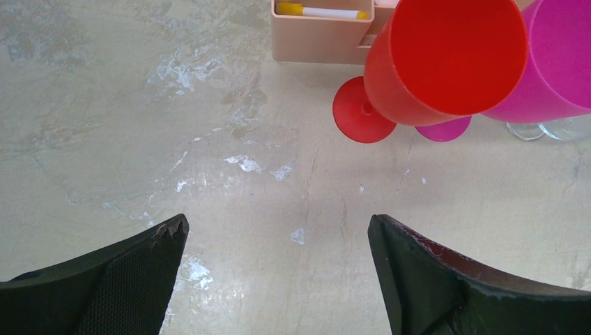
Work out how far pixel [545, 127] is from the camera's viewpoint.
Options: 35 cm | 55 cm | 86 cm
35 cm
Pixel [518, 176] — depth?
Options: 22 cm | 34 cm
34 cm
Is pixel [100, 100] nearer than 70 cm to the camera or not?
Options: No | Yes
Yes
